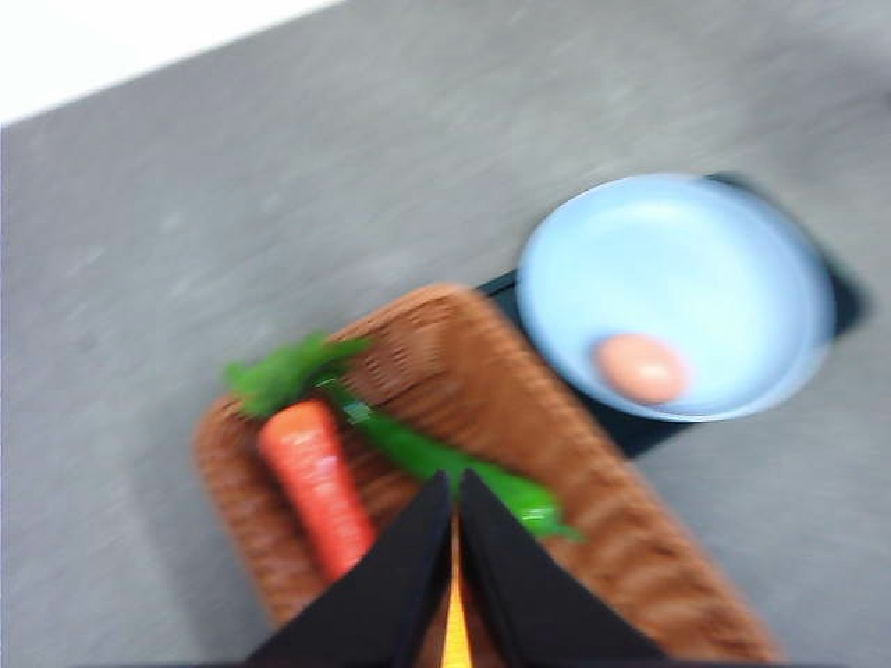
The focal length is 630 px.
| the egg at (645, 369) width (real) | 4.4cm. |
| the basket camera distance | 44.2cm. |
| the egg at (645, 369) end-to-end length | 6.3cm. |
